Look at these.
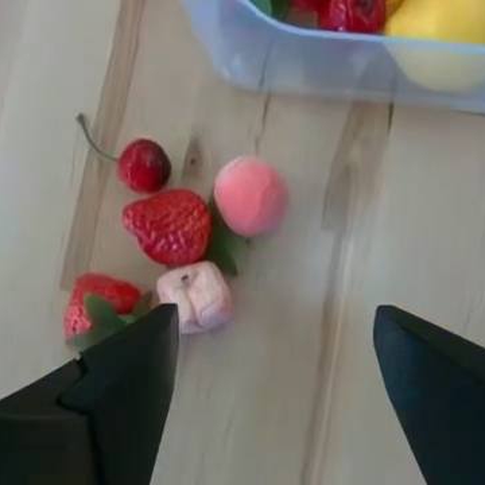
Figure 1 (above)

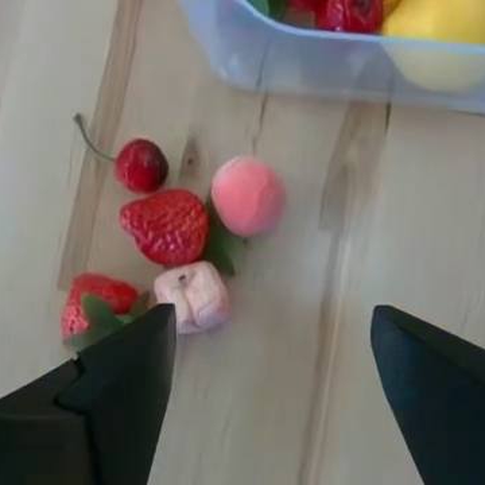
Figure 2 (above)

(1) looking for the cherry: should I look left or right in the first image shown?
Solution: Left.
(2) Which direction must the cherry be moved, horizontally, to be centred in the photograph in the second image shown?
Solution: Right.
